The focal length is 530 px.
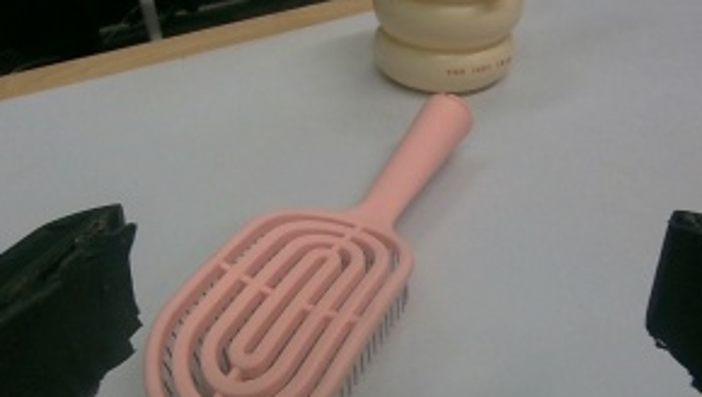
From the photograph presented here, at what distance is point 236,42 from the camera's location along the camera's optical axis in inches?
19.35

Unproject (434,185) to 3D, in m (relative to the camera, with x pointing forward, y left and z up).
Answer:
(0.296, -0.047, 0.007)

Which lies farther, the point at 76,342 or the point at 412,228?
the point at 412,228

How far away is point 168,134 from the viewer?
342 millimetres

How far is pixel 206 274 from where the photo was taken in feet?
0.649

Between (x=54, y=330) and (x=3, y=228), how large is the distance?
255 millimetres

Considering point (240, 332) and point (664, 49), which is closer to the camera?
point (240, 332)

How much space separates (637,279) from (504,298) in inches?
2.51

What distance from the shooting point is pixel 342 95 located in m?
0.377

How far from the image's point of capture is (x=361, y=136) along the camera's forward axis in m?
0.336

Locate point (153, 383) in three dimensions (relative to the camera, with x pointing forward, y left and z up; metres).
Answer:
(0.169, 0.065, -0.061)

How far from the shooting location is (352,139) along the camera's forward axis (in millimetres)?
333

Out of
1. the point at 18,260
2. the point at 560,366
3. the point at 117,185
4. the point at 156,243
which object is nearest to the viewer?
the point at 18,260

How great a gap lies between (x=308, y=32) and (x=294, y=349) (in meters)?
0.350

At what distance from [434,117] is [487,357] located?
132 millimetres

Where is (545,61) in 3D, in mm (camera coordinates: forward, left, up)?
(412, -151, 106)

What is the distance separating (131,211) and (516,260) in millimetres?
202

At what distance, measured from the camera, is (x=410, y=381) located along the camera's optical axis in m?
0.203

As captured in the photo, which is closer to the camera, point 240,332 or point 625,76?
point 240,332

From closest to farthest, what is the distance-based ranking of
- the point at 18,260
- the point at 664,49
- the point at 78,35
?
1. the point at 18,260
2. the point at 664,49
3. the point at 78,35

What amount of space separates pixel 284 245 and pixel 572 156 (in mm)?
190

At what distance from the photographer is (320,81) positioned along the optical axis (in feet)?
1.295

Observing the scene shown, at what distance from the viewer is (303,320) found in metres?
0.193
